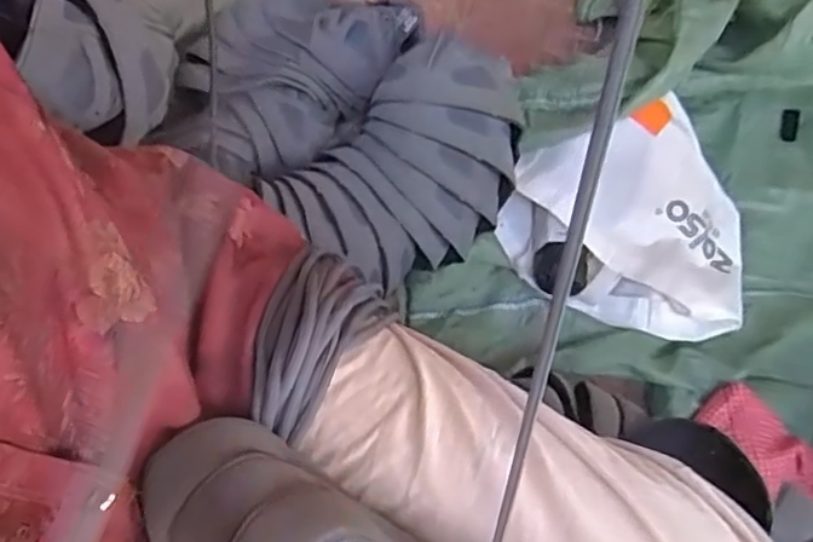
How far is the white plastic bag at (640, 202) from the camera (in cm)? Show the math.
Opposite edges: (671, 92), (671, 341)
Physical size ≈ 29.7 cm
Apparent size = 341 - 92 = 249 px
Focal length ≈ 680 px
Distance from the camera = focal length · physical size / apparent size = 680 · 29.7 / 249 = 81.1 cm
